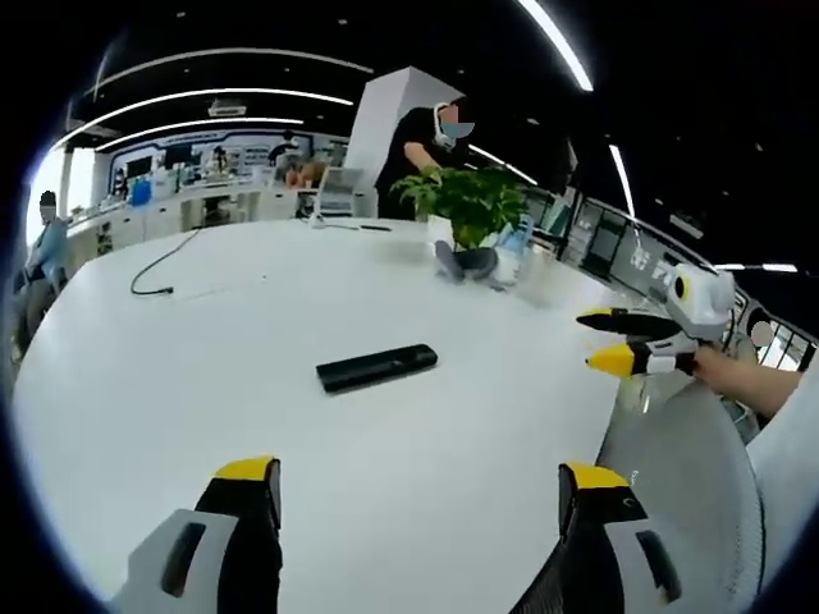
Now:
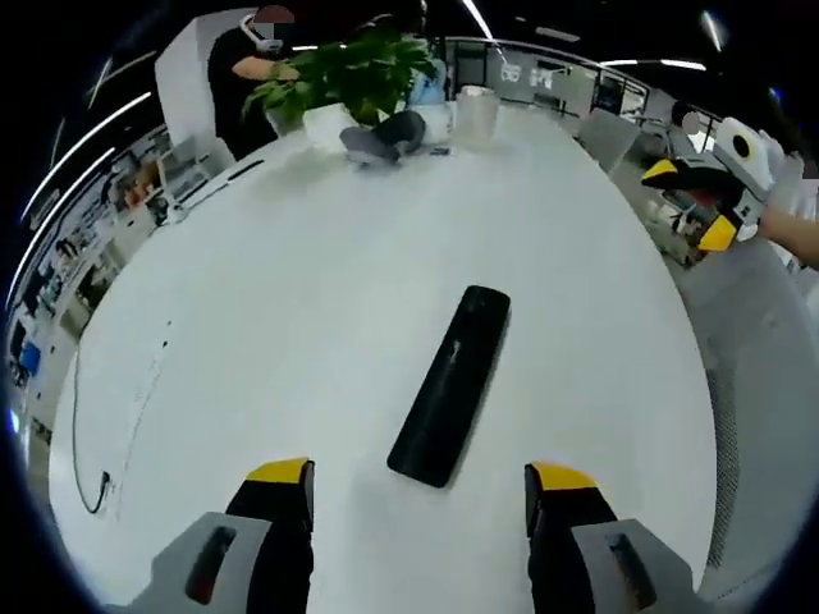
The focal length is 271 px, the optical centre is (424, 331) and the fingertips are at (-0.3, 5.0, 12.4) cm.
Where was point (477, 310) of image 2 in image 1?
[420, 359]
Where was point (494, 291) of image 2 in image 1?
[433, 352]
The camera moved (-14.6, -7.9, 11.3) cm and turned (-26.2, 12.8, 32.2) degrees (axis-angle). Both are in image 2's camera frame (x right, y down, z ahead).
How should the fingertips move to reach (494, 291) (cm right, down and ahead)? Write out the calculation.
Same point in image 1: (433, 352)
Lens distortion: small
Without the rotation = (433, 352) rotated by (26.2, -12.8, -32.2) degrees = (347, 238)
Parallax in x = 347 − 494 = -147 px
Pixels from centre = 347 − 424 = -77 px
Depth = (focal length × move right − pixels from centre × move ahead) ÷ parallax = (271 × (-14.6) − (-77) × 11.3) ÷ (-147) = (-3956.6 − (-870.1)) ÷ (-147) = -3086.5 ÷ (-147) = 21.0 cm
Right of the camera ≈ 5.6 cm
Down from the camera ≈ -3.3 cm
Offset = (right, down, depth) − fingertips = (5.6, -3.3, 21.0) − (-0.3, 5.0, 12.4) = (5.9, -8.3, 8.6) cm
Between the fingers? no
